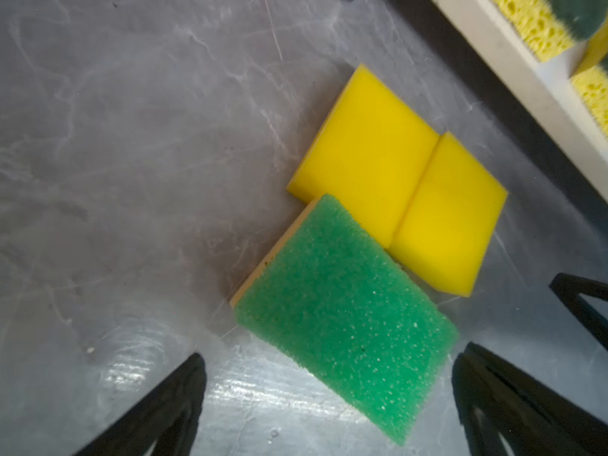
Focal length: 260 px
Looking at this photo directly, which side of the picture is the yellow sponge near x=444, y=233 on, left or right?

right

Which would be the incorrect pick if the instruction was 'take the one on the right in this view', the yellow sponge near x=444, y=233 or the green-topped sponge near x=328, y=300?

the green-topped sponge

